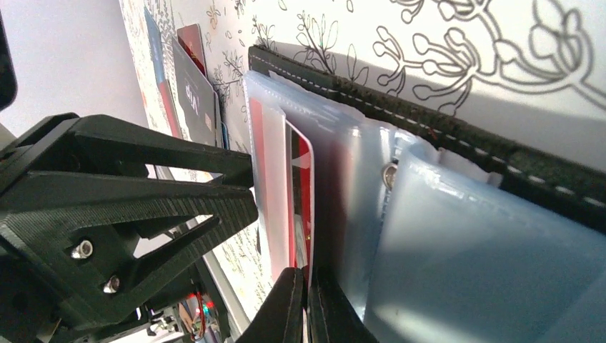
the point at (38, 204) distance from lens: 0.10 meters.
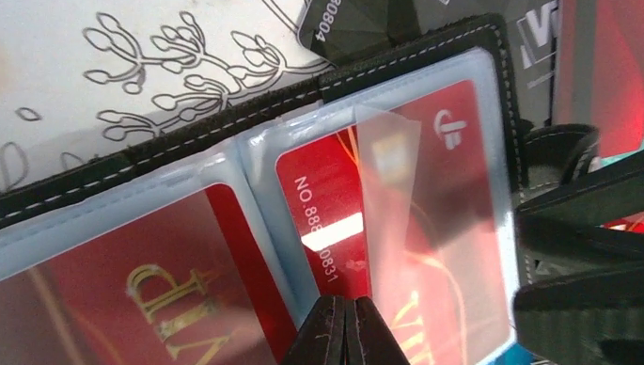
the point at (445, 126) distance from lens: 0.10 meters.
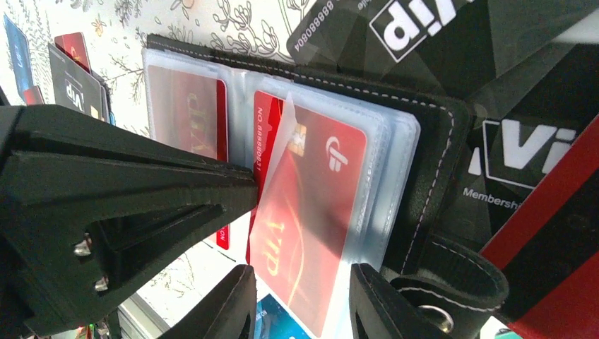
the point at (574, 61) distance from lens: 0.07 meters.
